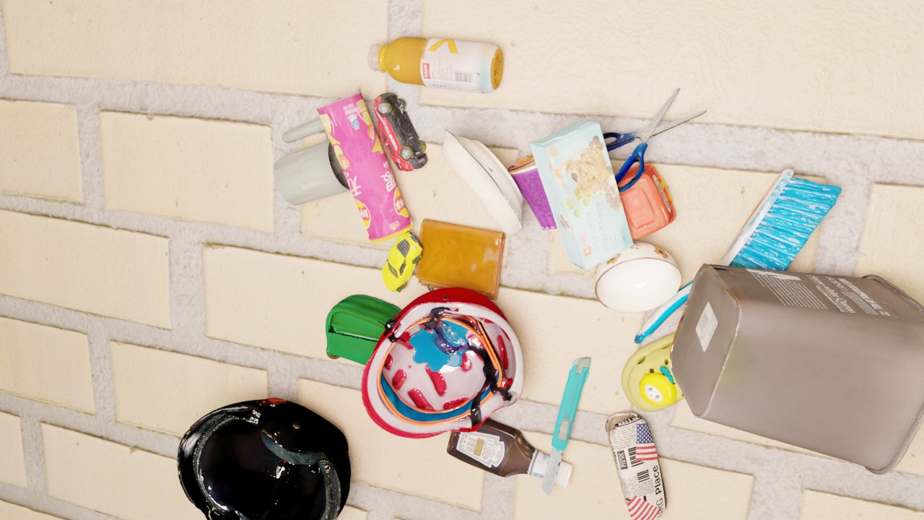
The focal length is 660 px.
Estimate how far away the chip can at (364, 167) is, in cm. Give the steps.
Opposite edges: (338, 100), (393, 237)
Physical size across the line of sight ≈ 21.8 cm
Size in the image = √((393 - 338)² + (237 - 100)²) = 148 px
Depth = focal length · physical size / size in the image = 660 · 21.8 / 148 = 97.2 cm
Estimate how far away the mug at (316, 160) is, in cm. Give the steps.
Opposite edges: (288, 130), (317, 199)
Physical size across the line of sight ≈ 11.5 cm
Size in the image = √((317 - 288)² + (199 - 130)²) = 75 px
Depth = focal length · physical size / size in the image = 660 · 11.5 / 75 = 101.2 cm
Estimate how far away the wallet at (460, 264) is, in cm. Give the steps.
Opposite edges: (418, 237), (503, 251)
Physical size across the line of sight ≈ 13.0 cm
Size in the image = √((503 - 418)² + (251 - 237)²) = 86 px
Depth = focal length · physical size / size in the image = 660 · 13.0 / 86 = 99.8 cm
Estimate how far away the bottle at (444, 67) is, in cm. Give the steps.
Opposite edges: (368, 54), (503, 70)
Physical size across the line of sight ≈ 19.0 cm
Size in the image = √((503 - 368)² + (70 - 54)²) = 136 px
Depth = focal length · physical size / size in the image = 660 · 19.0 / 136 = 92.2 cm
